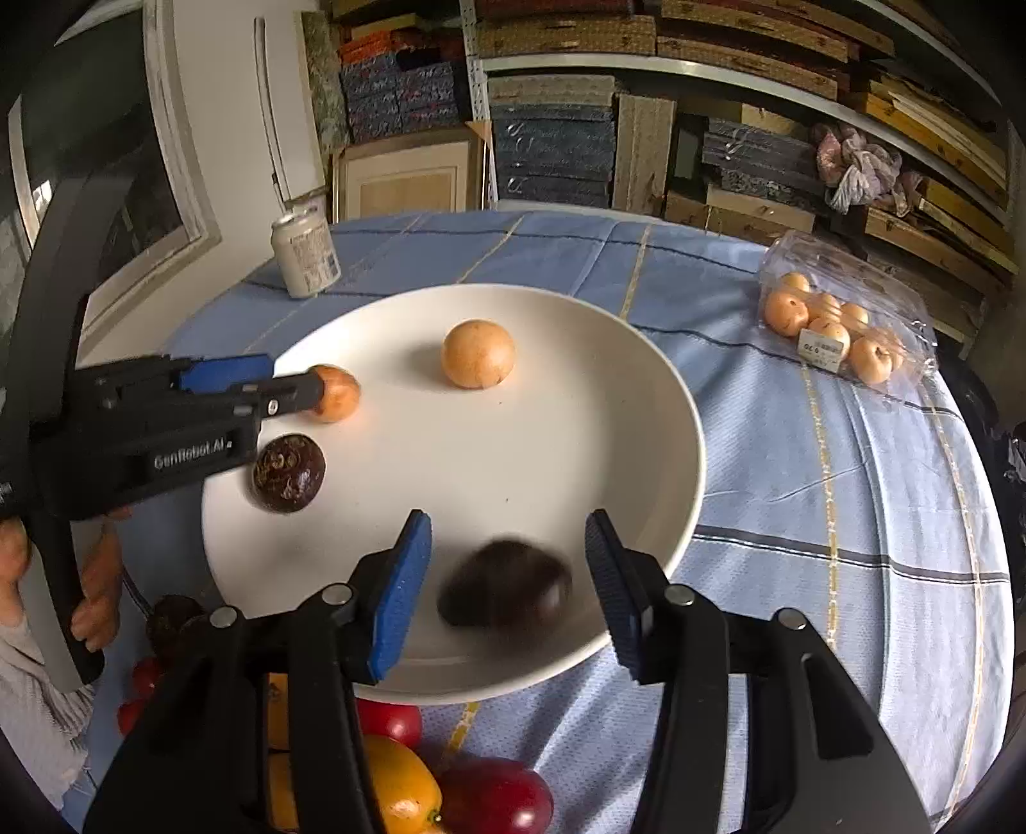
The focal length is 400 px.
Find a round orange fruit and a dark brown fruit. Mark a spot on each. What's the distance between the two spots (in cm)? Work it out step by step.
Round orange fruit: pixel (478, 355), depth ≈ 21.9 cm
Dark brown fruit: pixel (289, 473), depth ≈ 17.0 cm
Difference in the image plane ≈ 11.0 cm
Depth difference = 21.9 - 17.0 = 4.9 cm
Total distance = sqrt(difference in the image plane^2 + depth difference^2) = sqrt(11.0^2 + 4.9^2) = 12.0 cm
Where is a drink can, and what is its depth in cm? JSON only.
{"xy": [306, 254], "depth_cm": 33.7}
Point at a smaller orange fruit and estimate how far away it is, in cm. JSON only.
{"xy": [337, 393], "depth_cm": 20.5}
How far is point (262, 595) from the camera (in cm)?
13.1
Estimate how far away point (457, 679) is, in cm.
10.7
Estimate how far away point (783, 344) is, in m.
0.258
